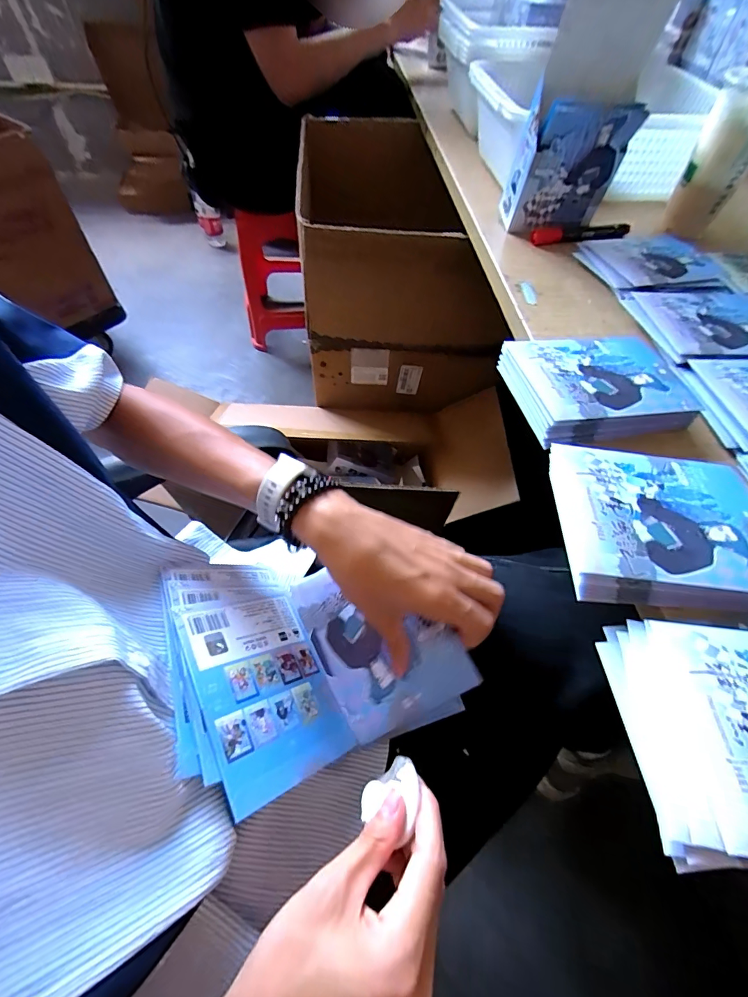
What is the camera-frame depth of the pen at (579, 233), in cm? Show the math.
Opposite edges: (529, 238), (630, 227)
Actual size parallel to the image plane ~ 13.7 cm
Size in the image = sqrt((630 - 529)**2 + (238 - 227)**2) = 102 px
Focal length ~ 410 px
Distance from the camera = focal length * actual size / size in the image = 410 * 13.7 / 102 = 55.1 cm
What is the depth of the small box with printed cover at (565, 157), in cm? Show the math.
Opposite edges: (571, 100), (526, 235)
Actual size parallel to the image plane ~ 17.6 cm
Size in the image = sqrt((571 - 526)**2 + (235 - 100)**2) = 142 px
Distance from the camera = focal length * actual size / size in the image = 410 * 17.6 / 142 = 50.8 cm
